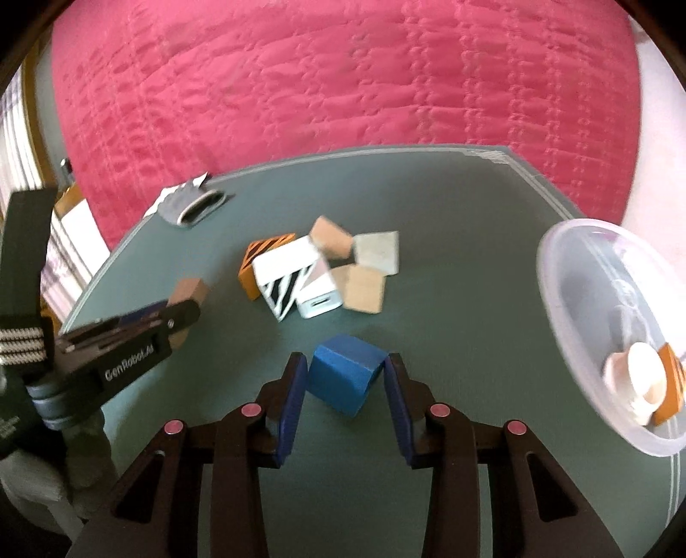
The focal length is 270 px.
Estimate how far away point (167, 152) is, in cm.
44.3
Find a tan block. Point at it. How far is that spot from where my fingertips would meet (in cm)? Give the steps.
Where the fingertips would meet: pixel (346, 364), depth ≈ 12.9 cm
Tan block: pixel (363, 291), depth ≈ 17.4 cm
Forward = object depth − fingertip depth = 17.4 − 12.9 = 4.5 cm
Right of the fingertips ≈ 1.2 cm
Down from the fingertips ≈ -3.6 cm
Straight-line distance = √(forward² + right² + down²) = √(4.5² + 1.2² + (-3.6)²) = 5.9 cm
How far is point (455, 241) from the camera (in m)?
0.219
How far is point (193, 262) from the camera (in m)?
0.266
